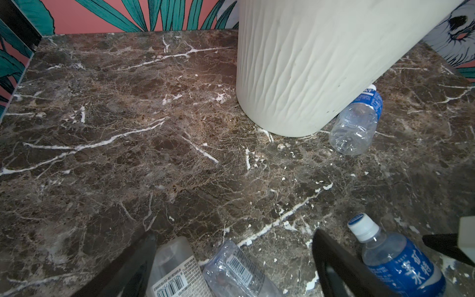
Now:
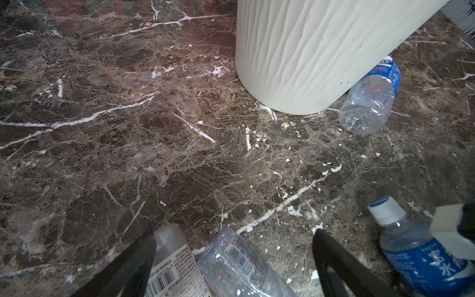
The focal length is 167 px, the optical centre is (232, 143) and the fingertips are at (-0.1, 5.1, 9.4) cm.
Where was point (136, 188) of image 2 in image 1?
[148, 205]
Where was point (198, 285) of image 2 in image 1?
[204, 292]
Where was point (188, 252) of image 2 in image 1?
[194, 262]
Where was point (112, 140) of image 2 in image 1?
[127, 161]
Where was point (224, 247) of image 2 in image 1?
[226, 258]
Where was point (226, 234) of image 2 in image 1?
[228, 246]
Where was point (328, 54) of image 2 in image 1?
[313, 91]
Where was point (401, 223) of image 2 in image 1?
[377, 238]
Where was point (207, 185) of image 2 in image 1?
[211, 202]
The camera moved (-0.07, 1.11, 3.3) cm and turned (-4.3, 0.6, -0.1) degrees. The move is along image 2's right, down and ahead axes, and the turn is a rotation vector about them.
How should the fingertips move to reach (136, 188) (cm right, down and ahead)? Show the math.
In image 1: (148, 205)
Lens distortion: small
Without the rotation = (148, 205) rotated by (4.3, -0.6, 0.1) degrees = (148, 191)
Parallax in x = 148 - 136 = 12 px
Pixels from centre = 148 - 232 = -84 px
Depth = (focal length · move right - pixels from centre · move ahead) / parallax = (167 · (-0.07) - (-84) · 3.3) / 12 = (-11.69 - (-277.2)) / 12 = 265.51 / 12 = 22.1 cm
Right of the camera ≈ -12.7 cm
Down from the camera ≈ 5.7 cm
Offset = (right, down, depth) - fingertips = (-12.7, 5.7, 22.1) - (-0.1, 5.1, 9.4) = (-12.6, 0.6, 12.7) cm
Is that point where the fingertips would close? no
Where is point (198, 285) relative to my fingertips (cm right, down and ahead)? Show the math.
In image 1: (204, 292)
Lens distortion: small, but non-square pixels can throw off triangulation
Depth ≈ 15.6 cm
Right of the camera ≈ -3.2 cm
Down from the camera ≈ 12.4 cm
Offset = (right, down, depth) - fingertips = (-3.2, 12.4, 15.6) - (-0.1, 5.1, 9.4) = (-3.1, 7.3, 6.2) cm
Is that point where the fingertips would close? no
